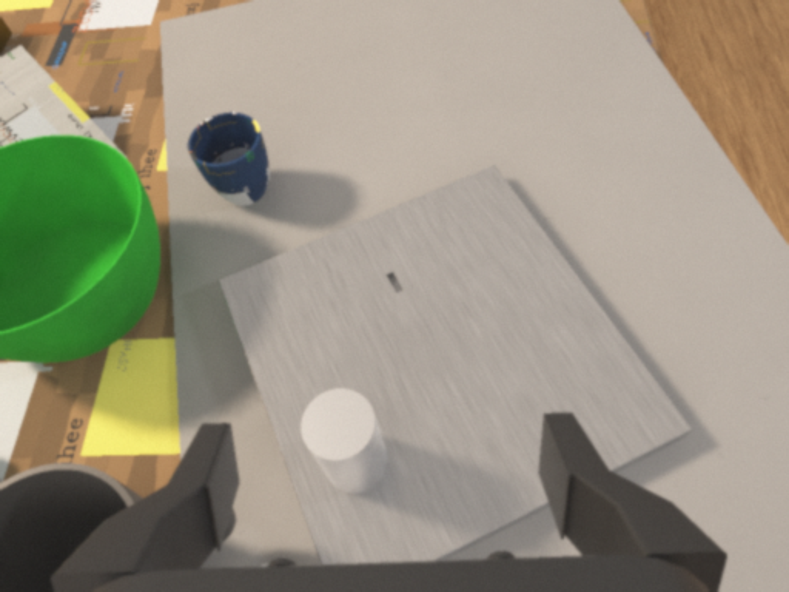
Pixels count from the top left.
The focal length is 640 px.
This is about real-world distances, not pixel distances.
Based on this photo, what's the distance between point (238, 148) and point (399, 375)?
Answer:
about 20.5 centimeters
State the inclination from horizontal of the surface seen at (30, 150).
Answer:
about 87°
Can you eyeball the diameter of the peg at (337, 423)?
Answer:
about 3.3 centimeters
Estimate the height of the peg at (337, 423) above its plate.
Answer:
about 5.6 centimeters
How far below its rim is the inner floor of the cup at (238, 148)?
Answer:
about 4.7 centimeters
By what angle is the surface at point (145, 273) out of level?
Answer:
about 76°
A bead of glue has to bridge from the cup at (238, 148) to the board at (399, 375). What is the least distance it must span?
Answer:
about 5.3 centimeters
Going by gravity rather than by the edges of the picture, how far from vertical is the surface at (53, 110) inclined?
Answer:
about 58°
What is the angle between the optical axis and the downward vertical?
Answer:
about 32°
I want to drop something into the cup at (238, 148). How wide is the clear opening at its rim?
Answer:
about 4.3 centimeters
